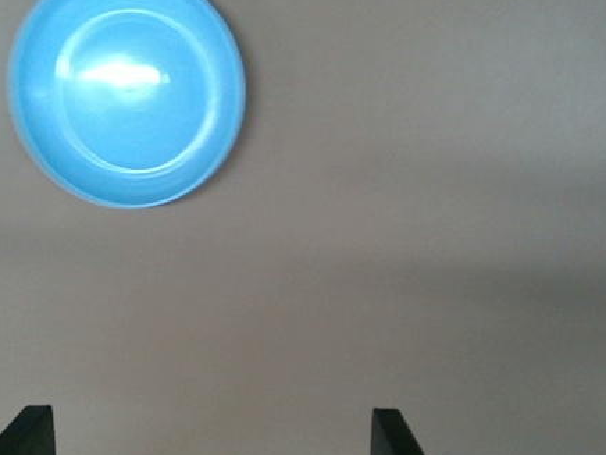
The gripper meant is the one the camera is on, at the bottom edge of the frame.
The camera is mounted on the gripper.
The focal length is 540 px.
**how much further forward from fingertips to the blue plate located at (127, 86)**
about 32.3 cm

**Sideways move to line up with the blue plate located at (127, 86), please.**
left by 9.5 cm

